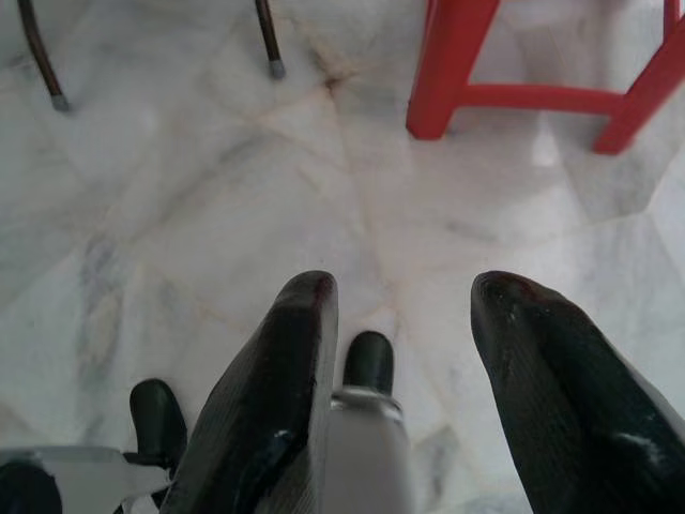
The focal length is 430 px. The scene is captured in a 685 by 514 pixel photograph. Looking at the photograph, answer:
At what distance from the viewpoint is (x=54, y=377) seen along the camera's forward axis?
2.327 ft

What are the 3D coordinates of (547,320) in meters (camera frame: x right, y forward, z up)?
(0.034, 0.070, -0.011)

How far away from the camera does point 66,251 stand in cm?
74.5

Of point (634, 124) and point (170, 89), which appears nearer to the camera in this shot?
point (634, 124)

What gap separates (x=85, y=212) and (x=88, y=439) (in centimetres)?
37.9

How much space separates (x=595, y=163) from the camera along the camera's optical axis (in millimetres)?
686

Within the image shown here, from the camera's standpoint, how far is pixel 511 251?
669 millimetres

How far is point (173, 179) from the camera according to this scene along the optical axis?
74.6 cm

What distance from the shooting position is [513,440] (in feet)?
0.256

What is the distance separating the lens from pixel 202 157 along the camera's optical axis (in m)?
0.748

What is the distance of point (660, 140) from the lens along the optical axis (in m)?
0.683

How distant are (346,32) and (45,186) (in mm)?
610

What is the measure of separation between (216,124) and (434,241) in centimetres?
42.8

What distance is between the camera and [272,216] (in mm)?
710

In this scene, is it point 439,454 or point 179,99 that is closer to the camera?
point 439,454

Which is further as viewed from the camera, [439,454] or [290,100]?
[290,100]

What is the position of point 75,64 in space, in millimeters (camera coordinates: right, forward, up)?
(-523, 852, 372)

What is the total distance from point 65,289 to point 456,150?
2.285 feet

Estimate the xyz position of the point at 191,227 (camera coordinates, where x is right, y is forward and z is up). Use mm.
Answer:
(-248, 721, 41)

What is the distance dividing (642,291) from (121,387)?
0.831 meters

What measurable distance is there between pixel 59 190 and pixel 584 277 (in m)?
0.908
